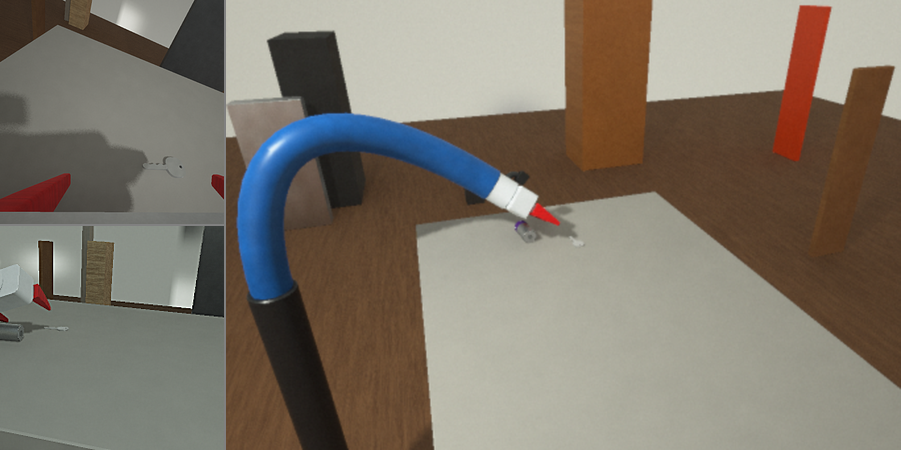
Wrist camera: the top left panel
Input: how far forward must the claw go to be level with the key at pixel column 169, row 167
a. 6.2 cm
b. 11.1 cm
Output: a
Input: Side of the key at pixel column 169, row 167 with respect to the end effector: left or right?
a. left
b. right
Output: b
